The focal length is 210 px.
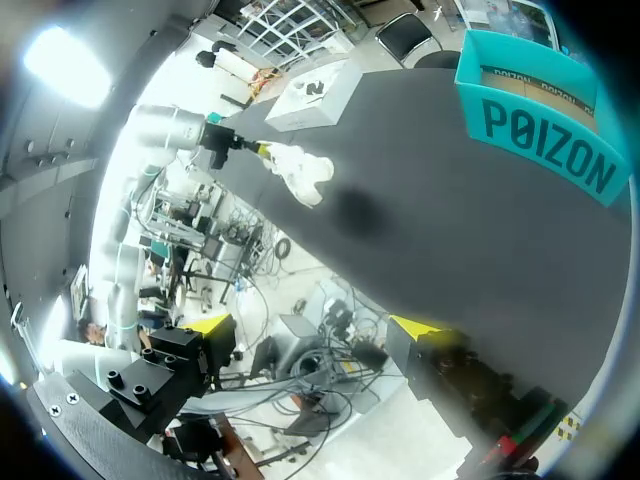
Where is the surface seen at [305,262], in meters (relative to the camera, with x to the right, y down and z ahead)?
(-0.060, 0.158, 1.668)

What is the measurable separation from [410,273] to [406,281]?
1.7cm

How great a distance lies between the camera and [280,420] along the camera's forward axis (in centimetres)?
133.9

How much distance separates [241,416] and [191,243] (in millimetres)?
2100

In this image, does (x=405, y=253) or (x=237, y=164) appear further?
(x=237, y=164)

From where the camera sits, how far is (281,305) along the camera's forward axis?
5.642 ft

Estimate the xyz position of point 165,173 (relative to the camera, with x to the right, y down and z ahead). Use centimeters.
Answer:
(-118.1, -55.2, 132.7)

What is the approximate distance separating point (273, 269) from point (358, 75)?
165.9 centimetres

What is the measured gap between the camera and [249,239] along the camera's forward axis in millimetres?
2158

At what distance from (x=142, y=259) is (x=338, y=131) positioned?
731 mm

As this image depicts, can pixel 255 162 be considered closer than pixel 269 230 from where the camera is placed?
Yes

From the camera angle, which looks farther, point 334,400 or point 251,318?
point 251,318

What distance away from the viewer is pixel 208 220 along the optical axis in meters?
2.483

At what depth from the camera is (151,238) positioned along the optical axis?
1.747 m

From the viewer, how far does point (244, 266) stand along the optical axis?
87.24 inches

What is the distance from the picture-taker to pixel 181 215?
3598 mm

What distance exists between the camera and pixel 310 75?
0.725m

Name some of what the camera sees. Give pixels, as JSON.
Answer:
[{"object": "shoebox", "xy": [545, 115]}, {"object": "sneaker", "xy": [300, 172]}]
